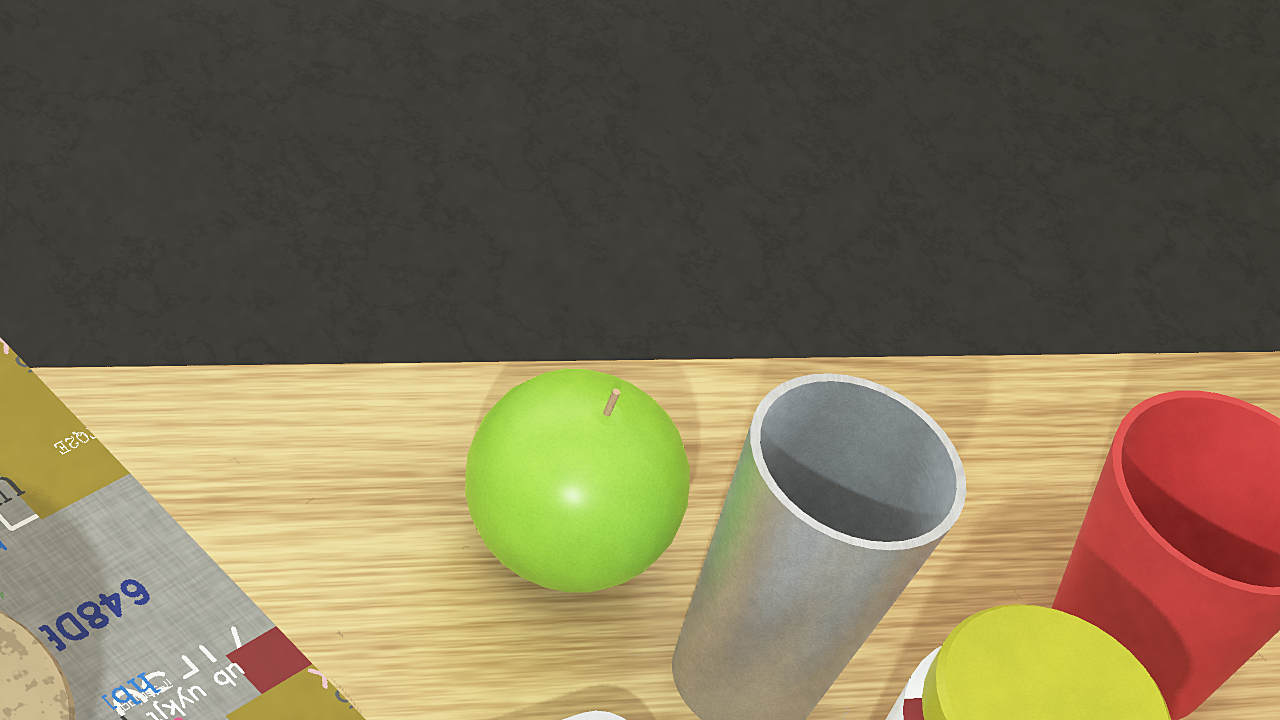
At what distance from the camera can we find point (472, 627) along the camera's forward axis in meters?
1.028

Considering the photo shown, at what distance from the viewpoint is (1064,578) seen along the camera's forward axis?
3.555 ft

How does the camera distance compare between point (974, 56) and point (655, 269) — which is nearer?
point (655, 269)

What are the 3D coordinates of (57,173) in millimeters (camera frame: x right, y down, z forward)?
(-429, -137, 2432)

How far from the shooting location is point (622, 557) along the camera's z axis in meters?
1.015

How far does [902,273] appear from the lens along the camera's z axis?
2635 mm

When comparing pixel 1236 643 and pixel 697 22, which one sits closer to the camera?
pixel 1236 643

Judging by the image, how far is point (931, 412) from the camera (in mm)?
1154

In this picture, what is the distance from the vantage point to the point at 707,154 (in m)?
2.661

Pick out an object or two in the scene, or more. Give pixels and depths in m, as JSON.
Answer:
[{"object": "cup", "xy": [1206, 514], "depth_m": 1.097}]

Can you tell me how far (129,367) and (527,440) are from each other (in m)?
0.140

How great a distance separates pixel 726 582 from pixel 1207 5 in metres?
2.108

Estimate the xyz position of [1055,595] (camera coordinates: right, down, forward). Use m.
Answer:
(0.140, 0.079, 1.112)

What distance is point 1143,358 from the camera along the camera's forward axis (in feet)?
3.957

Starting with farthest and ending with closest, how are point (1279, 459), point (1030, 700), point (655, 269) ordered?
point (655, 269) → point (1279, 459) → point (1030, 700)

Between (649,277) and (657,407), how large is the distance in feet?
4.973

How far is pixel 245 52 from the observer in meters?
2.580

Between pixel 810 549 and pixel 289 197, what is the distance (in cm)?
157.5
